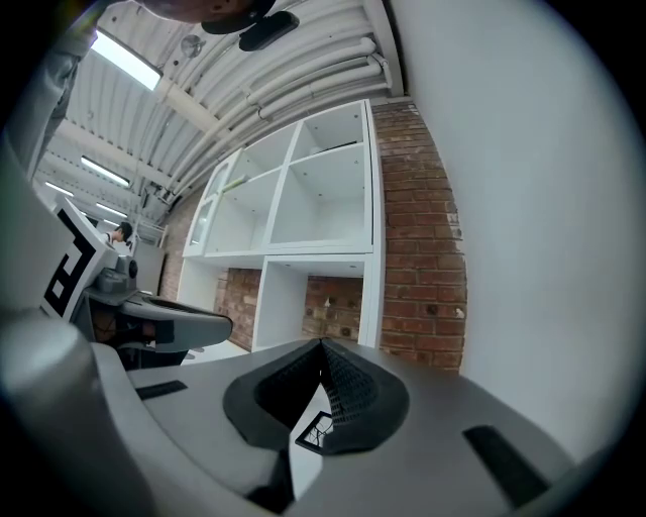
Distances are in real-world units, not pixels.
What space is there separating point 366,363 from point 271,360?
4.9cm

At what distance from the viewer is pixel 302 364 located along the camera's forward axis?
7.9cm

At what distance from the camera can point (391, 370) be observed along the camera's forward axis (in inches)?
2.31

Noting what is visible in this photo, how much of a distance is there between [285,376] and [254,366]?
0.054 feet

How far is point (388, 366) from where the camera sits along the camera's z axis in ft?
0.205

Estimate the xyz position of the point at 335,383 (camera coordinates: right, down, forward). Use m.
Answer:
(0.008, 0.082, 0.083)

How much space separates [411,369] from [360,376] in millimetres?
25

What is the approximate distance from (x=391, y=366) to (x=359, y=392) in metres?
0.022

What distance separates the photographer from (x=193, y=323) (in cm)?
9.4

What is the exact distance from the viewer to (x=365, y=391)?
0.058 meters

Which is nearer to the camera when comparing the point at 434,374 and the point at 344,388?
the point at 434,374

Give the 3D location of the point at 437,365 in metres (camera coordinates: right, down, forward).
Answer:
(0.308, 0.289, 0.305)

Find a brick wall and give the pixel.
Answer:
(424, 272)

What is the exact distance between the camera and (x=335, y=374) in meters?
0.084

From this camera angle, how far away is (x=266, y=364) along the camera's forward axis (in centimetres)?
6.5

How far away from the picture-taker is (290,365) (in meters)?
0.069
